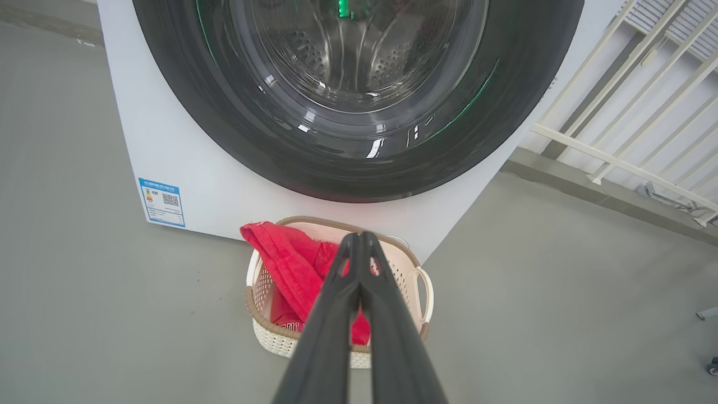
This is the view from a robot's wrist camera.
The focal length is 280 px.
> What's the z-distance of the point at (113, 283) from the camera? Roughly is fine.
16 in.
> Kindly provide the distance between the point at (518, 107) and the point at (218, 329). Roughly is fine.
21 in.
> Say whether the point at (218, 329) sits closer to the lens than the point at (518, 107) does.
Nope.
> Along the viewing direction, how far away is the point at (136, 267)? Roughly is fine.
17 in.
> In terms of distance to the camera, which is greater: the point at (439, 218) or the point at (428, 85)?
The point at (439, 218).
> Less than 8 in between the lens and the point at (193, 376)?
Nope.
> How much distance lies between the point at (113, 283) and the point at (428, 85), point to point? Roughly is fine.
22 in.
